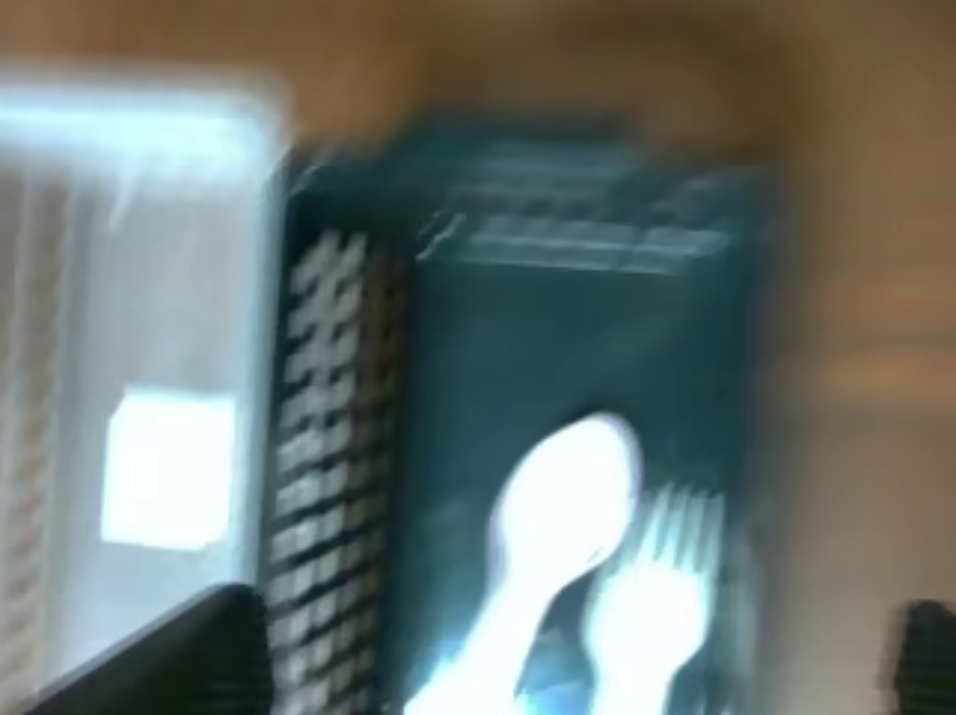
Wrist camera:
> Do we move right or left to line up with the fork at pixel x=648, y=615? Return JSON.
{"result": "right"}
